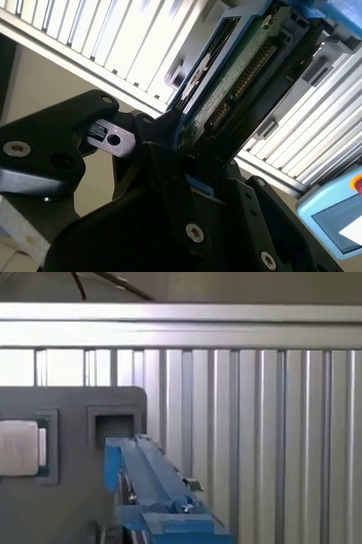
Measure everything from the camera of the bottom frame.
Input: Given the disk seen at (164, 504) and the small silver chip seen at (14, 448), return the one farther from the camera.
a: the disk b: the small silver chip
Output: b
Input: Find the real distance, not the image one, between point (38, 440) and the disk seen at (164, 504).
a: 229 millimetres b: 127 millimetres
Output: a
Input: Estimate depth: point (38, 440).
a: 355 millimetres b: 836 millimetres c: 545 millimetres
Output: a
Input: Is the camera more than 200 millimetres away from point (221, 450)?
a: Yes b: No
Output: a
